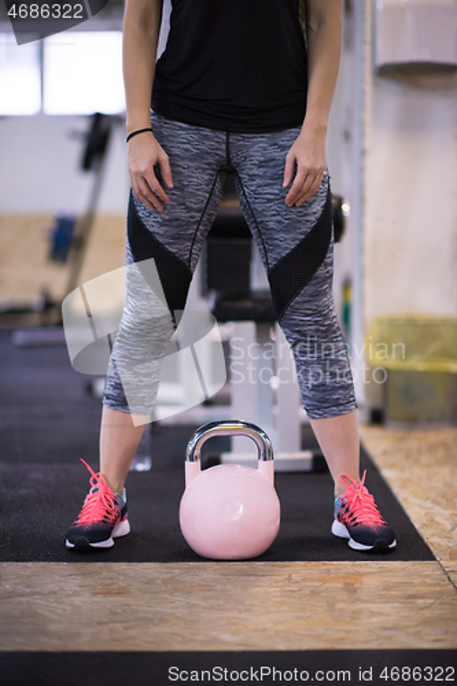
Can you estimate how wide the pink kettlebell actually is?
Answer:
Around 0.20 meters
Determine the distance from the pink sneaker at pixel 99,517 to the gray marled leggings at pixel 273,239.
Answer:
Around 0.71 meters
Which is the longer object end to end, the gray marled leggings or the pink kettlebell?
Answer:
The gray marled leggings
